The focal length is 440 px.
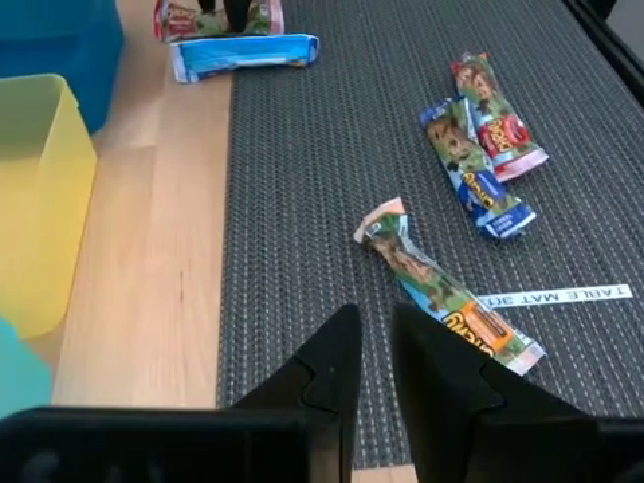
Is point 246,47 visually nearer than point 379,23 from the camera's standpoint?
Yes

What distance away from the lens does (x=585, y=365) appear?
256 mm

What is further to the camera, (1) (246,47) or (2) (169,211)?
(1) (246,47)

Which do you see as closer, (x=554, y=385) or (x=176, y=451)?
(x=176, y=451)

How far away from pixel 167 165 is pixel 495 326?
276 mm

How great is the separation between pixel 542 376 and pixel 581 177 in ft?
0.581

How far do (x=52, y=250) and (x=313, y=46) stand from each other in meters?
0.296

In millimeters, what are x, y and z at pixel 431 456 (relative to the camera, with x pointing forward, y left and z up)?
(73, -19, -37)

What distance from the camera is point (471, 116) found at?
36.0cm

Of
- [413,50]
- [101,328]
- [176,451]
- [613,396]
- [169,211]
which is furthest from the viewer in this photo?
[413,50]

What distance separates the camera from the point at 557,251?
304 mm

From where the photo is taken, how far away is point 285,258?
0.303 metres

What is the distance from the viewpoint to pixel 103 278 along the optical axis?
0.973 feet

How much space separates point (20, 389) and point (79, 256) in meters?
0.108

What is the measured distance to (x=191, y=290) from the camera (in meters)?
0.291

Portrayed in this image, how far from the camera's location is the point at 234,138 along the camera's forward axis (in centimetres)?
37.4

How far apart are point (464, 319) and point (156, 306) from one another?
19.5 cm

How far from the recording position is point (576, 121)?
384 millimetres

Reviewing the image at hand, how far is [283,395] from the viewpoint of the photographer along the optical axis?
2.40 inches

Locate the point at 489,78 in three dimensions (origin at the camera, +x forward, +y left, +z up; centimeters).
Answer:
(37.0, -14.3, 13.9)

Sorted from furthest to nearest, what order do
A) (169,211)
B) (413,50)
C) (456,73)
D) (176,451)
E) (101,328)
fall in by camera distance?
1. (413,50)
2. (456,73)
3. (169,211)
4. (101,328)
5. (176,451)

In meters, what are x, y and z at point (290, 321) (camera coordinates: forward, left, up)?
(0.276, 0.020, -0.051)

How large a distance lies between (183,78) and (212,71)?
1.14 inches
